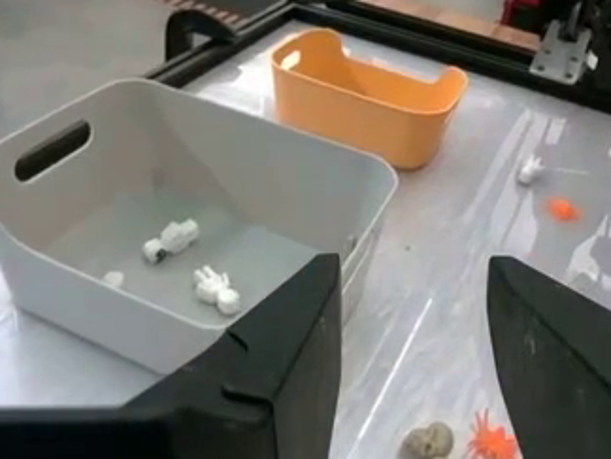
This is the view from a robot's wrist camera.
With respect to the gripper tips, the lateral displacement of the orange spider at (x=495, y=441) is 55mm to the right.
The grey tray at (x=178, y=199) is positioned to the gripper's left.
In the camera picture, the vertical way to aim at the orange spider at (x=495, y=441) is down.
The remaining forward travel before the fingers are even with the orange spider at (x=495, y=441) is 143mm.
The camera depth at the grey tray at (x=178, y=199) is 411mm.
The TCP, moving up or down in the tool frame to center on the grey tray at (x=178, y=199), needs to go 100mm down.
